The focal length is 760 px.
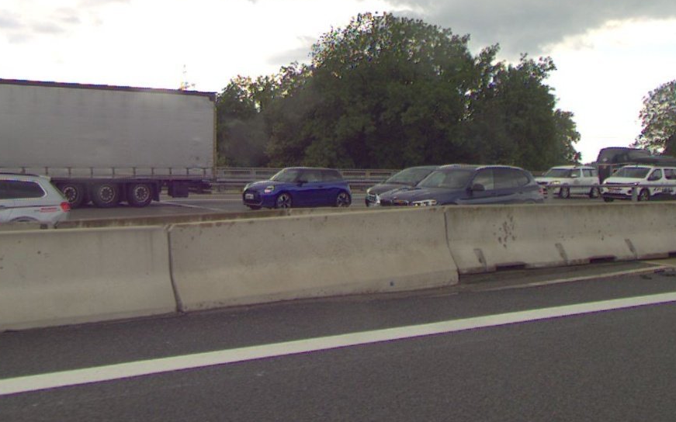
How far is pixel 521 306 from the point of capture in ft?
26.9

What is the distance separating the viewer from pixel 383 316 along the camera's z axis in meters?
7.42

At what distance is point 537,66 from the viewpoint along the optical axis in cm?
8065

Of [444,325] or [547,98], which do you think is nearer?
[444,325]

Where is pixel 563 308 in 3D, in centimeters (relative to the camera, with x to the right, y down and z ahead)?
(219, 91, 838)

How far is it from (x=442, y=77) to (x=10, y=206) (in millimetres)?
67517

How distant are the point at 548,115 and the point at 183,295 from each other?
73600mm

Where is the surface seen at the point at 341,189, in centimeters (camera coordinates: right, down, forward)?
(6, -72, 2713)

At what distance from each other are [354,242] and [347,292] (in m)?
0.77

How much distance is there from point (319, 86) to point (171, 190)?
54743mm

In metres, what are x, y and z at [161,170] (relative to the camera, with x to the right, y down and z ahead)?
(-6.14, -1.34, 26.05)

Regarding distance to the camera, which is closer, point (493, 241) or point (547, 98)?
point (493, 241)

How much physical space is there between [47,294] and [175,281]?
1.30 meters

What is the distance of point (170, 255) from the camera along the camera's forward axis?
737cm

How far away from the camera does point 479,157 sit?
80.7 metres

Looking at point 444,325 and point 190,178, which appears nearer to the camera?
point 444,325

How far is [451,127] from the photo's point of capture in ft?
257

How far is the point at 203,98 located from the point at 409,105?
5199 centimetres

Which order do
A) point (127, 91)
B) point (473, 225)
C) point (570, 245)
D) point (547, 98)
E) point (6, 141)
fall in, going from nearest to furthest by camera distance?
point (473, 225), point (570, 245), point (6, 141), point (127, 91), point (547, 98)

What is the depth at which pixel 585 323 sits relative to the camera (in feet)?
25.0

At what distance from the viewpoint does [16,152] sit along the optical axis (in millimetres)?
22545

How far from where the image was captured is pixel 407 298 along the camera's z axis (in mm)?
8407

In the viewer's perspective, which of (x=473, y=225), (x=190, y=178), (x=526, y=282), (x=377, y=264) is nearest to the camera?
(x=377, y=264)
